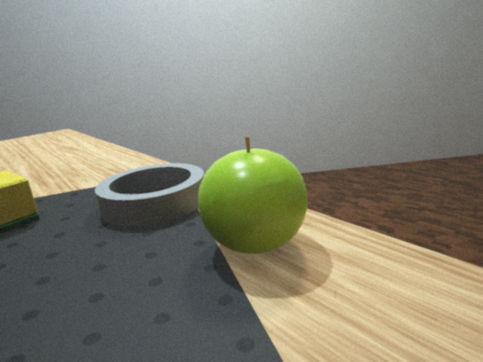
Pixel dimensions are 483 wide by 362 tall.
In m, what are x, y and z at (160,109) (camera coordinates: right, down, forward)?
(-0.613, -0.539, 2.650)

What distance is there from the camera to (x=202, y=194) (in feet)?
0.72

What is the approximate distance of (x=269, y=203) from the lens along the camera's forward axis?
0.20 metres

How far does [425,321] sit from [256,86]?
2.59 metres

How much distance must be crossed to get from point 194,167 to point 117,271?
147mm

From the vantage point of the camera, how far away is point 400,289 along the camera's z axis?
7.40 inches

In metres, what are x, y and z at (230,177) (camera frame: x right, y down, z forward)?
(-0.006, -0.002, 0.207)

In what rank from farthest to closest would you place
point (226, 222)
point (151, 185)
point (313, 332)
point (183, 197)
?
point (151, 185) → point (183, 197) → point (226, 222) → point (313, 332)

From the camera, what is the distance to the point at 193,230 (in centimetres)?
27.6

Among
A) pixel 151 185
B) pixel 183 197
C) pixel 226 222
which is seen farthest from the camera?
pixel 151 185

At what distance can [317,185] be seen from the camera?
2606 mm

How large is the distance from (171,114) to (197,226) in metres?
2.50

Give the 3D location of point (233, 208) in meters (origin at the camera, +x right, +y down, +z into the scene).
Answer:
(-0.005, 0.016, 0.202)

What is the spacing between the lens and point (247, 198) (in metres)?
0.20

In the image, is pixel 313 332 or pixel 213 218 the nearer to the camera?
pixel 313 332

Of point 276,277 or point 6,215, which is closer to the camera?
point 276,277

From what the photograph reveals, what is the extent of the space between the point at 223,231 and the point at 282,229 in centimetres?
3.5

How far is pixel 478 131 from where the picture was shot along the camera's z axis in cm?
287.1

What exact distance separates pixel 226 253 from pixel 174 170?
151mm

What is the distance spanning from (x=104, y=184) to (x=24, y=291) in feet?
0.42

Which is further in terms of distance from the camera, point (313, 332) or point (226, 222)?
point (226, 222)

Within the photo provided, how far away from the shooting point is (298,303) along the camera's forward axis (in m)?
0.18

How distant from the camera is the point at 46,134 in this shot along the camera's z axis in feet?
2.59
